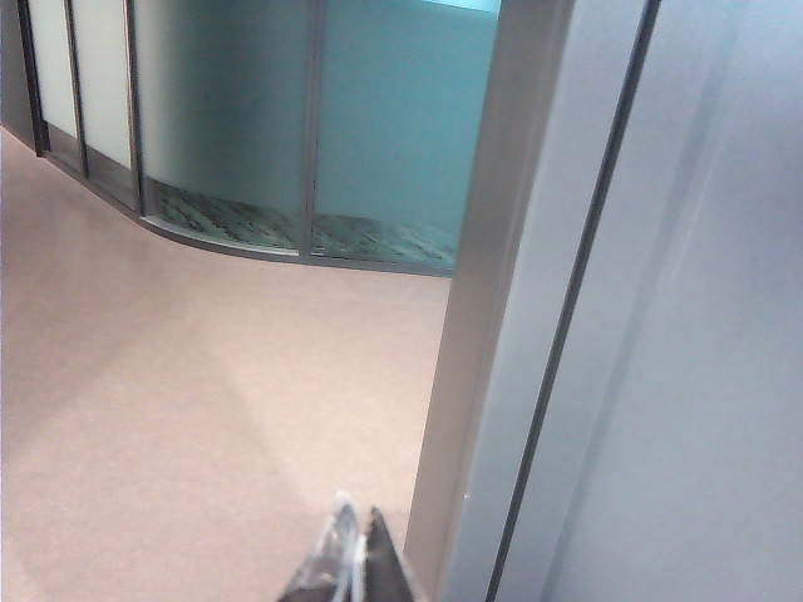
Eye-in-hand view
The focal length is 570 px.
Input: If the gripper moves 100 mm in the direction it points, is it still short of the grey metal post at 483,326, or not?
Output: Yes.
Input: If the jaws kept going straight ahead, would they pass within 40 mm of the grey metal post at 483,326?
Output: No.
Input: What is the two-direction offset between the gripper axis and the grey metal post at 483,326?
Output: Right: 38 mm, down: 45 mm.
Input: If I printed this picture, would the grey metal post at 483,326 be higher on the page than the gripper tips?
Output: Yes.
